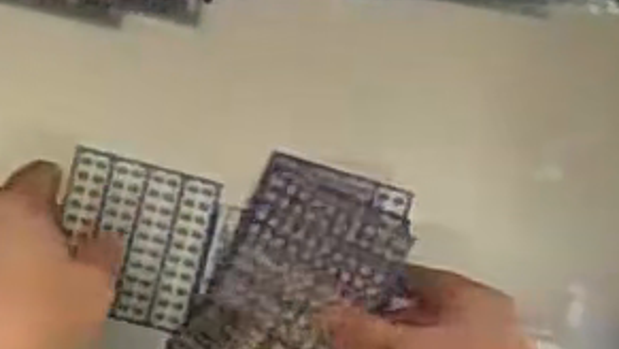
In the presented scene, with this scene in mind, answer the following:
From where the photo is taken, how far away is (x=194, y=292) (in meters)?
0.558

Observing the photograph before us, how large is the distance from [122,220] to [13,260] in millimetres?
118

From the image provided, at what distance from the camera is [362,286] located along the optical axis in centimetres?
53.6

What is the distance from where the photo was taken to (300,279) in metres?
0.541

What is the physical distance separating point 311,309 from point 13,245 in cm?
15.3

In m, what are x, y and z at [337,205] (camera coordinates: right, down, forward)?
(0.012, 0.014, 0.545)

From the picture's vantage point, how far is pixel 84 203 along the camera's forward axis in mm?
549

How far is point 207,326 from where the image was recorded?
0.557 m

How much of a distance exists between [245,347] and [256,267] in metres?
0.038

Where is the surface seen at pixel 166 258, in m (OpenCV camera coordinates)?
(-0.068, 0.040, 0.556)

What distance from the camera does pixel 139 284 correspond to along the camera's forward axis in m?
0.554

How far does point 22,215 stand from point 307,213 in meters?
0.147

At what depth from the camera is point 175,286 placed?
0.557m

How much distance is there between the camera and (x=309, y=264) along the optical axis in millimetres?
541

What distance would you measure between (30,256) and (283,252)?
5.60 inches

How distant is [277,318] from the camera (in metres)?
0.541

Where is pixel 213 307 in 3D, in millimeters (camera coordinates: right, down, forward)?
(-46, 63, 557)
